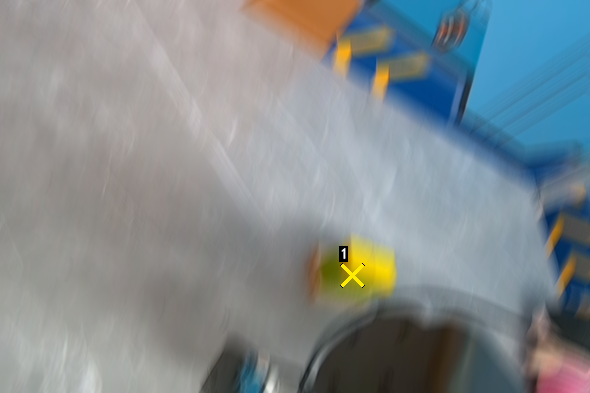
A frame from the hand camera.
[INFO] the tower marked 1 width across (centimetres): 8.7
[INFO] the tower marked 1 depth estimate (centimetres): 40.0
